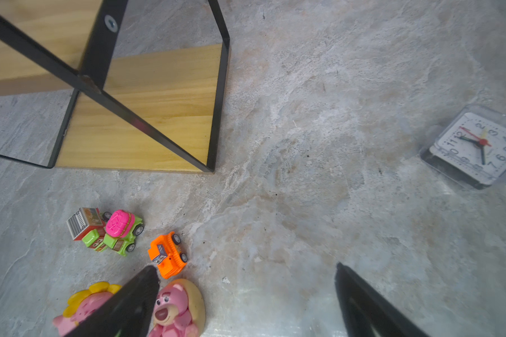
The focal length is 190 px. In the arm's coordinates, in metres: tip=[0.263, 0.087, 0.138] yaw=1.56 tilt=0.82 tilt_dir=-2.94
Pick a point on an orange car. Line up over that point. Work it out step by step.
Orange car: pixel (166, 254)
Where the gripper would land: (270, 254)
Error right in the picture: about -0.113 m
Error up in the picture: about 0.002 m
Picture right, in the arm's axes = (cos(yaw), sin(yaw)) = (cos(1.56), sin(1.56)) = (0.011, 1.000)
Picture up, in the arm's axes = (-sin(yaw), cos(yaw)) = (-1.000, 0.011)
Move = error right * picture right + error up * picture up = -0.113 * (0.011, 1.000) + 0.002 * (-1.000, 0.011) = (-0.003, -0.113) m
Goal = tip + move = (0.263, 0.087) + (-0.003, -0.113) = (0.260, -0.026) m
Distance to move = sqrt((-0.003)^2 + (-0.113)^2) = 0.113 m
Lined up before the move (within 0.02 m)? 0.113 >= 0.02, so no
